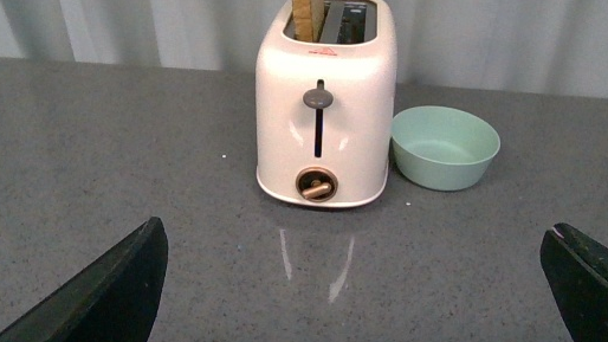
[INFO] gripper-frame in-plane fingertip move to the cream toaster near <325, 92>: 0.01 m right, 0.09 m down.
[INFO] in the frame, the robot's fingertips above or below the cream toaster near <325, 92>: Below.
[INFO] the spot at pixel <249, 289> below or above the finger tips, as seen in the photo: Below.
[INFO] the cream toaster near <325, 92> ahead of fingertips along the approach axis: 0.27 m.
